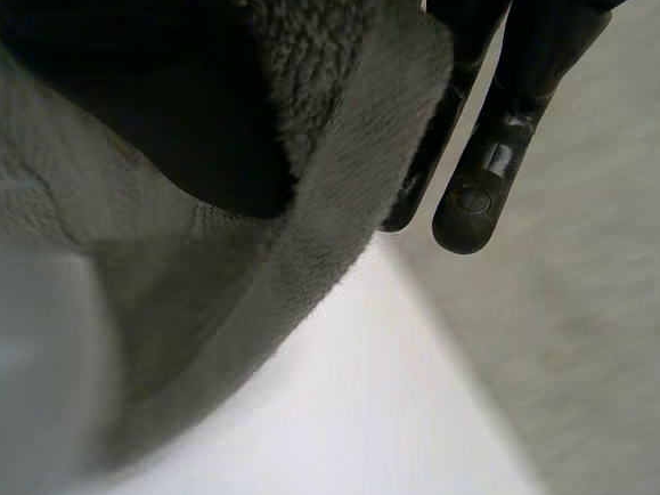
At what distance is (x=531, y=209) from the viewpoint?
1.912 feet

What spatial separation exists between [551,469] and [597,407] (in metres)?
0.11

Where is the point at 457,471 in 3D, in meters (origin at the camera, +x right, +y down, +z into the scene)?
(0.125, 0.220, 0.444)

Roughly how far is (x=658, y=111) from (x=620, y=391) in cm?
33.8

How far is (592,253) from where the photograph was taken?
0.56 meters

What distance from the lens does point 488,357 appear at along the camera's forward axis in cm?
62.3

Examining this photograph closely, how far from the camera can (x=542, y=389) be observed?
1.958ft

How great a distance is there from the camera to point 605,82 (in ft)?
1.76

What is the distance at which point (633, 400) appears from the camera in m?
0.55

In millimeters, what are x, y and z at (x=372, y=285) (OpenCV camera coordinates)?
(50, 46, 544)

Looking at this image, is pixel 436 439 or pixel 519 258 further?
pixel 519 258

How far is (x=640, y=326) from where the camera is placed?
54.2 cm

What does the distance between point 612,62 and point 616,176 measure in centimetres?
13.5

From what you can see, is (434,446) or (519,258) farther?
(519,258)

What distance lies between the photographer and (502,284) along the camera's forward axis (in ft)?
1.99

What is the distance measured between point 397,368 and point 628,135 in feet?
1.27

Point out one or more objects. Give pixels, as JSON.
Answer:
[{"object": "towel", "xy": [337, 199]}]
